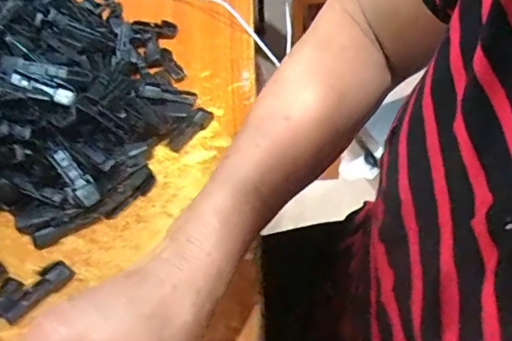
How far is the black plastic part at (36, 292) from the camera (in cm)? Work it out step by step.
Opposite edges: (3, 318), (68, 266)
True size ~ 5.9 cm
Size in pixels = sqrt((68 - 3)**2 + (318 - 266)**2) = 83 px
Focal length ~ 490 px
Distance from the camera = focal length * true size / size in pixels = 490 * 5.9 / 83 = 34.8 cm
